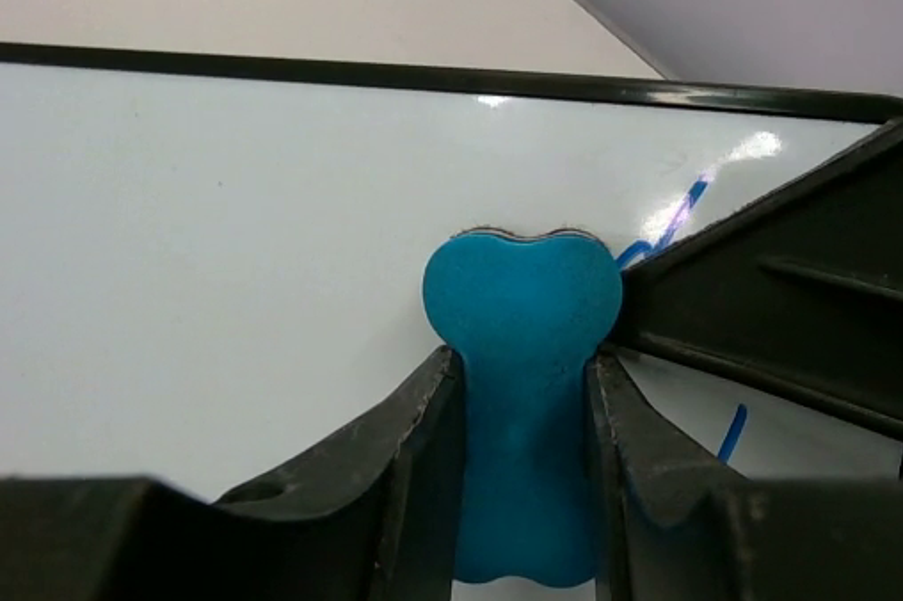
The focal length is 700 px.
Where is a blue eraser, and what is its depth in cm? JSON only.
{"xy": [521, 335], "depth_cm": 13.1}
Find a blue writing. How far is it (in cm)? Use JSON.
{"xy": [685, 210], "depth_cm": 14.2}
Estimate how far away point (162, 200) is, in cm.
17.5
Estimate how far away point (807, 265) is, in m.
0.131
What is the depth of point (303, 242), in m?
0.167
